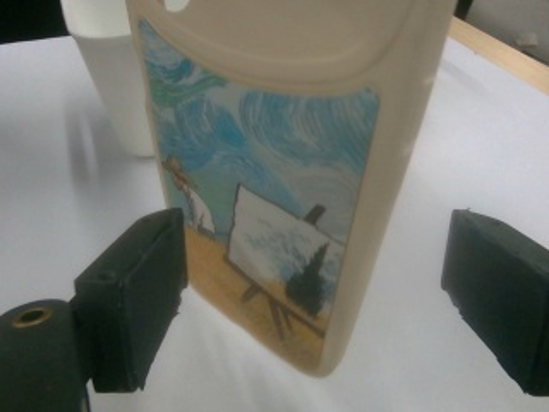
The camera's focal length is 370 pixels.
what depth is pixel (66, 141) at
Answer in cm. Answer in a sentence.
I'd say 29cm.
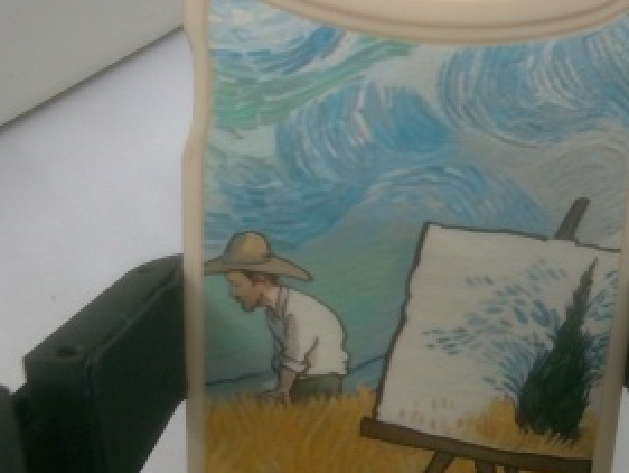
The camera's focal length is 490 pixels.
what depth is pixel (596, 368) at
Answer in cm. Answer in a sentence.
I'd say 7cm.
